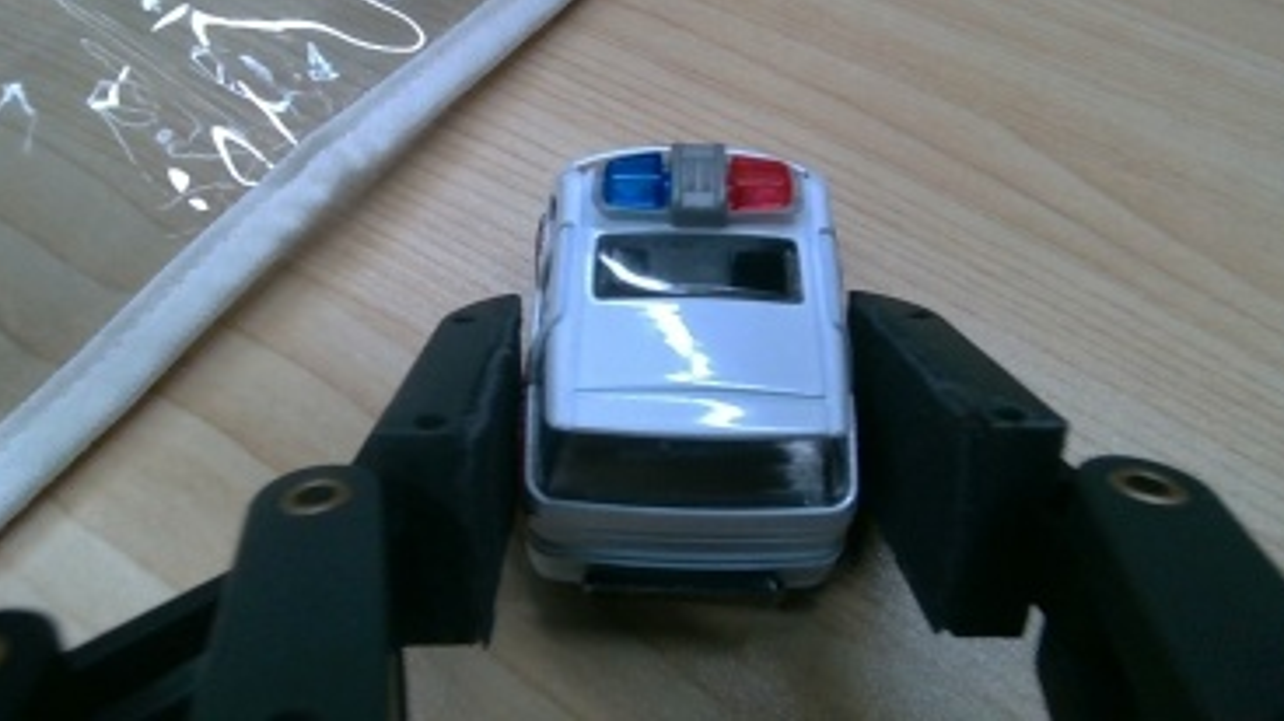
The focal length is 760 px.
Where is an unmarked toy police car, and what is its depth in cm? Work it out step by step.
Location: (687, 390)
Edges: (526, 369), (848, 369)
Apparent size = 848 - 526 = 322 px
True size ≈ 3.4 cm
Distance = focal length * true size / apparent size = 760 * 3.4 / 322 = 8.0 cm
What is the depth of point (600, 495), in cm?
7.5
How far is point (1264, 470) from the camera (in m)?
0.107
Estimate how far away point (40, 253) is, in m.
0.127
